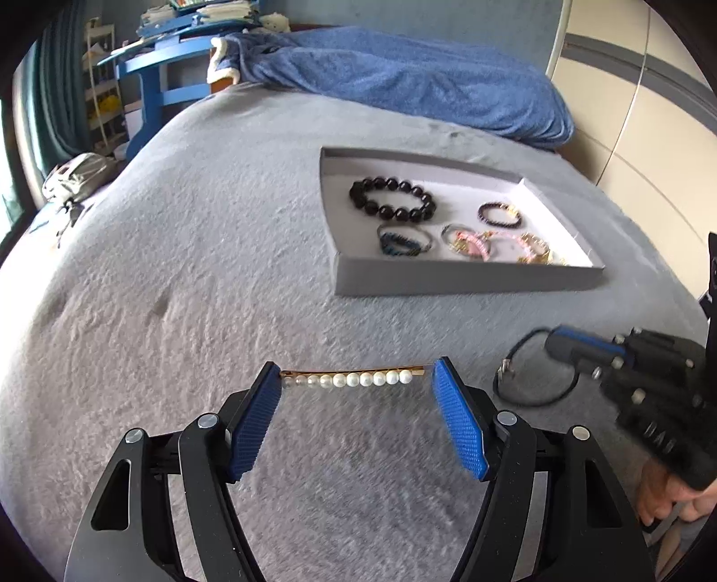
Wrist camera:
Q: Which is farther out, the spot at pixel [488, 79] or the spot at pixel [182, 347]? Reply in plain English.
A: When the spot at pixel [488, 79] and the spot at pixel [182, 347] are compared by camera distance, the farther is the spot at pixel [488, 79].
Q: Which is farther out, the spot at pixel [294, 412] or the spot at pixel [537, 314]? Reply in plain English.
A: When the spot at pixel [294, 412] and the spot at pixel [537, 314] are compared by camera distance, the farther is the spot at pixel [537, 314].
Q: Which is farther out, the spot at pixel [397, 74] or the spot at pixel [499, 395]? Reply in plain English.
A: When the spot at pixel [397, 74] and the spot at pixel [499, 395] are compared by camera distance, the farther is the spot at pixel [397, 74].
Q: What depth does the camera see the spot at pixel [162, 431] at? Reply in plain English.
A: The range from the camera to the spot at pixel [162, 431] is 4.0 inches.
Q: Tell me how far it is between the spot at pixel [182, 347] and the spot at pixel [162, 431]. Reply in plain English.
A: Taking depth into account, the spot at pixel [182, 347] and the spot at pixel [162, 431] are 2.1 inches apart.
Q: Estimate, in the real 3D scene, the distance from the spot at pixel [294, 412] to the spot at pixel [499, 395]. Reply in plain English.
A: Measured in 3D, the distance from the spot at pixel [294, 412] to the spot at pixel [499, 395] is 4.8 inches.
